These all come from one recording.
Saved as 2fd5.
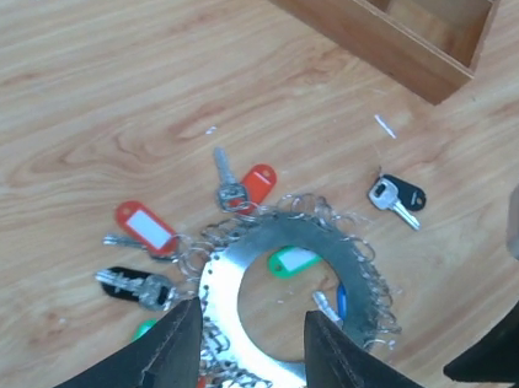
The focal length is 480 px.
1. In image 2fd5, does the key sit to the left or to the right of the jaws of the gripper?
right
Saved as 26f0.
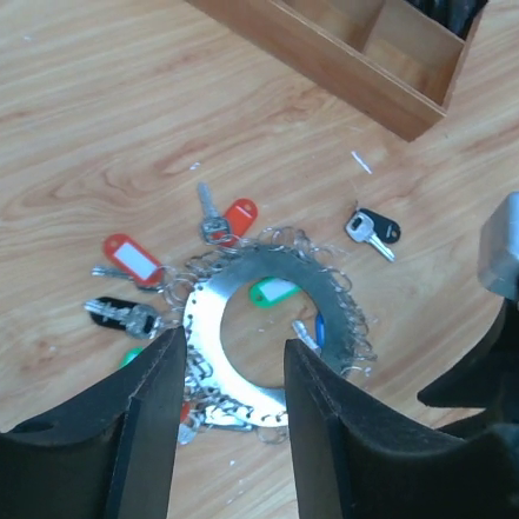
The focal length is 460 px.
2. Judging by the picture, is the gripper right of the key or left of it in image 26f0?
left
